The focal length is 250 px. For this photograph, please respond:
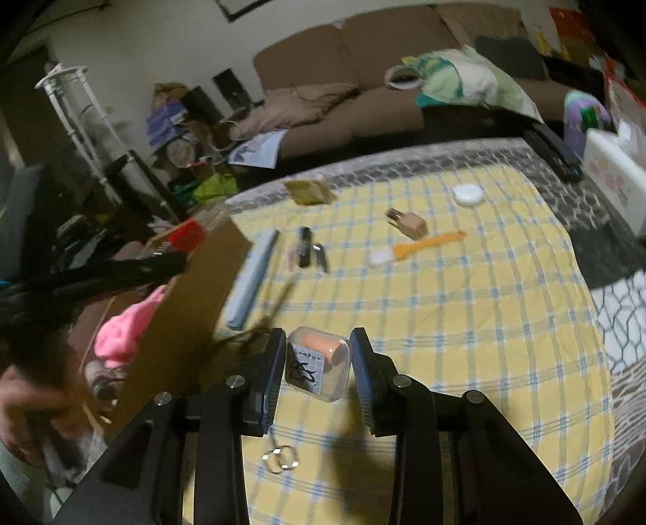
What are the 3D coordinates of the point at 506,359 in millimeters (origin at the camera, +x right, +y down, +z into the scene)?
(157, 76, 152)

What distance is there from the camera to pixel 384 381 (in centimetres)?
7.8

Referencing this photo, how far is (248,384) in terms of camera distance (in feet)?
0.258

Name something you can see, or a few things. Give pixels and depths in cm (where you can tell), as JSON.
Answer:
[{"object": "key ring", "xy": [281, 458]}, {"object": "black tube", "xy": [305, 246], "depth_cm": 34.4}, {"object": "small clear plastic case", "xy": [319, 366]}, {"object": "orange brush", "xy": [420, 246], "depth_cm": 27.0}, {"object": "foundation bottle", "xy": [408, 222], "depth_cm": 28.1}, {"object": "white round case", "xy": [467, 195], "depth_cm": 27.4}]

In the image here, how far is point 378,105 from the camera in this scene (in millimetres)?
788

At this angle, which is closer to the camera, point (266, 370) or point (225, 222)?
point (266, 370)

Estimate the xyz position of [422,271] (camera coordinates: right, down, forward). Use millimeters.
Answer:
(112, 3, 248)

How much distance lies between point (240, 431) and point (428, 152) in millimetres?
499

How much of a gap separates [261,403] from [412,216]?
0.271m

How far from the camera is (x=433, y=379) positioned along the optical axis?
6.83 inches

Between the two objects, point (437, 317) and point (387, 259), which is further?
point (387, 259)

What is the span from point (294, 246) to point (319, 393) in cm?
27.5

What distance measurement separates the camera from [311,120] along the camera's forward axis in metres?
0.874

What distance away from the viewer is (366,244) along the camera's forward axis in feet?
1.017

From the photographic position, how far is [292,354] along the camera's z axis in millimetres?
115

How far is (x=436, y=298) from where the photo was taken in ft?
0.724

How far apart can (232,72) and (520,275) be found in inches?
73.69

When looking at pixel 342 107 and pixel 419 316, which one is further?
pixel 342 107
